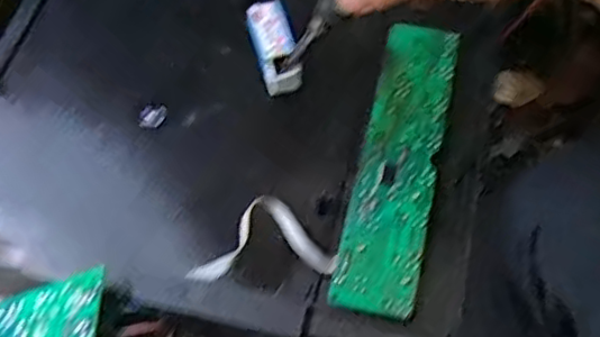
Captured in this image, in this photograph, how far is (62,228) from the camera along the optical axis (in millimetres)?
410

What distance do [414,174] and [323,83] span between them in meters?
0.09

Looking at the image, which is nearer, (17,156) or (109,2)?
(17,156)

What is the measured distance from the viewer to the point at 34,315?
0.35 m

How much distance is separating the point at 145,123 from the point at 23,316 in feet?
0.53

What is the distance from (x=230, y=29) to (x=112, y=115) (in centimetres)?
10.3

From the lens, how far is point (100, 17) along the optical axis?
530mm

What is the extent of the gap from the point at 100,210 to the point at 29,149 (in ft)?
0.28

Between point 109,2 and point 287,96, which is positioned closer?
point 287,96

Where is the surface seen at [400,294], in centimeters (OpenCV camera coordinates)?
(5.6, 7.0, 39.5)

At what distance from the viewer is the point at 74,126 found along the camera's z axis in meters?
0.48

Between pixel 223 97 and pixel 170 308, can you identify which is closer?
pixel 170 308

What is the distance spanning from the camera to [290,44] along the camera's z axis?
479mm

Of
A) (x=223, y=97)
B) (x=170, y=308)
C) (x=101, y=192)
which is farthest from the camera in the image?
(x=223, y=97)

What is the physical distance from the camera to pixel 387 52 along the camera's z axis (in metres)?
0.48

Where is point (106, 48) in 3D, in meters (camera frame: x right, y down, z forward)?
(-0.143, -0.088, 0.519)

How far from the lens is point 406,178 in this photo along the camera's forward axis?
436mm

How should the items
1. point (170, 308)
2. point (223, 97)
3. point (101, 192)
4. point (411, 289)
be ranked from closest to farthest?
point (170, 308) → point (411, 289) → point (101, 192) → point (223, 97)

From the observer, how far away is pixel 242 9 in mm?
506

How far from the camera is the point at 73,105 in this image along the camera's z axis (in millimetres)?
495

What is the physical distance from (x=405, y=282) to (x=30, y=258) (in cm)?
20.7

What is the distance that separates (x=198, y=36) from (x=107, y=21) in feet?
0.25

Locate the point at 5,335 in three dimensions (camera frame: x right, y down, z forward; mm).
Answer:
(-147, 83, 352)
